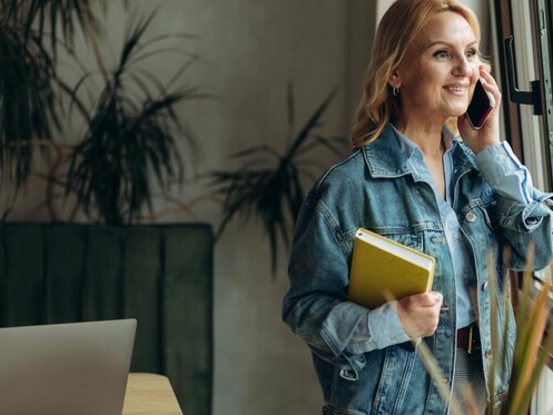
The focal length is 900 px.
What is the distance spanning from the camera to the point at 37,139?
364cm

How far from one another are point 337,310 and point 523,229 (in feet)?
1.50

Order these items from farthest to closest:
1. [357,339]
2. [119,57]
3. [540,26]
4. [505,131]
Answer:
[119,57]
[505,131]
[540,26]
[357,339]

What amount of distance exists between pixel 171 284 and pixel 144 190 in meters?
0.39

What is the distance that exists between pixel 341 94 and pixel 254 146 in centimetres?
44

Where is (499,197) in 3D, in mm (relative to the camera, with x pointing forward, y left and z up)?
(2027, -498, 22)

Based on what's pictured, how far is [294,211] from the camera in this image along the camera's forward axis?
3741mm

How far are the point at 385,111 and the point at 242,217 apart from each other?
1885 mm

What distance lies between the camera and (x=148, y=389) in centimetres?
252

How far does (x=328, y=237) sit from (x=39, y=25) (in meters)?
2.09

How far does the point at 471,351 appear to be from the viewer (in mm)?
2012

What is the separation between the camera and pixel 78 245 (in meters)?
3.47

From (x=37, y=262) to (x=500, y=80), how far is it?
1830mm

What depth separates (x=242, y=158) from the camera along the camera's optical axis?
3.90 metres

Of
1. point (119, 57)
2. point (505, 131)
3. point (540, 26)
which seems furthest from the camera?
point (119, 57)

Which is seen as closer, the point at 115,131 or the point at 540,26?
the point at 540,26

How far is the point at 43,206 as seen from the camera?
378cm

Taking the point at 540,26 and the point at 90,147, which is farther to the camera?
the point at 90,147

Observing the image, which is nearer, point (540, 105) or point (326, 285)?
point (326, 285)

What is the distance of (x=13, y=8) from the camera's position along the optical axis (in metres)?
3.44

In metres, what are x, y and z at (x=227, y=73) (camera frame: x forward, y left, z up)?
(3.84, 0.21, 0.57)

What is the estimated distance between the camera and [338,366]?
6.41ft

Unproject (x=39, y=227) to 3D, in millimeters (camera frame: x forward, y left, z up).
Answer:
(3467, 911, -77)
